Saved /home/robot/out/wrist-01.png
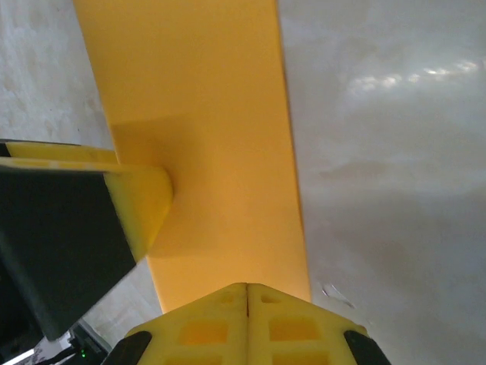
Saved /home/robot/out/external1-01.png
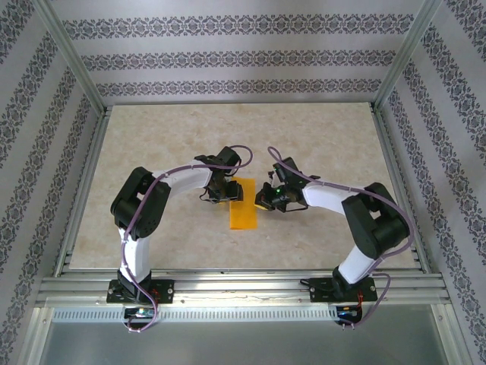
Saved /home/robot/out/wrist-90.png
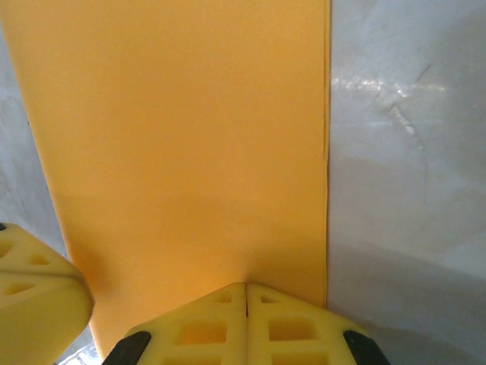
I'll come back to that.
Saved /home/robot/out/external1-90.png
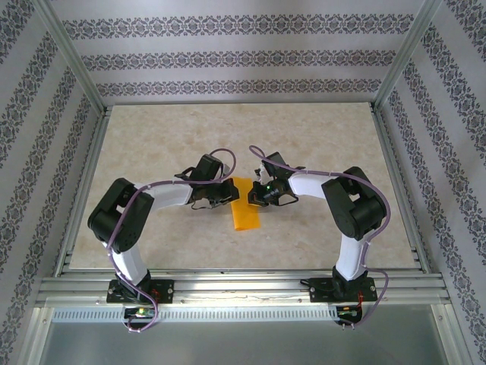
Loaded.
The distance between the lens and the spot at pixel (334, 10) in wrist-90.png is 5.5 centimetres.
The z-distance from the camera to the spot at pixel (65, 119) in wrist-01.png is 22.2 centimetres.
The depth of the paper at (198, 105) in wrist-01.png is 11.7 centimetres.
